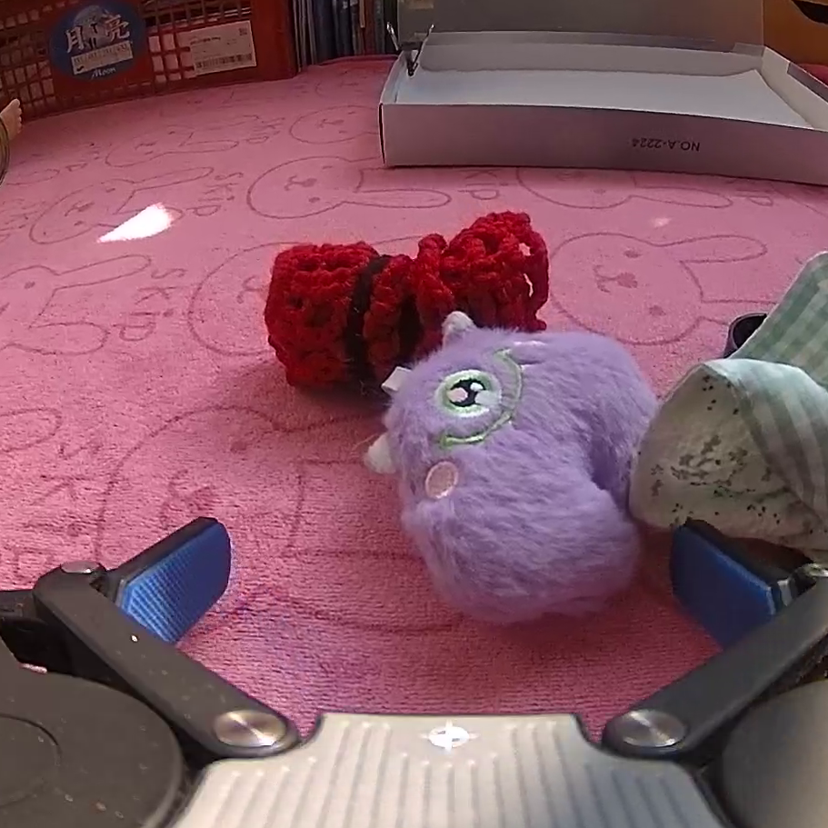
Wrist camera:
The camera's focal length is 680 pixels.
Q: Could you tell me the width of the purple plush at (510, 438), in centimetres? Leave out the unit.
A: 6
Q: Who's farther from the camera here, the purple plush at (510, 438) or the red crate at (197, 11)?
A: red crate
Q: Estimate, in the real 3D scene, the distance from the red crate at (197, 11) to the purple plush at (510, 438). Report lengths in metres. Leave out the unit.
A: 0.54
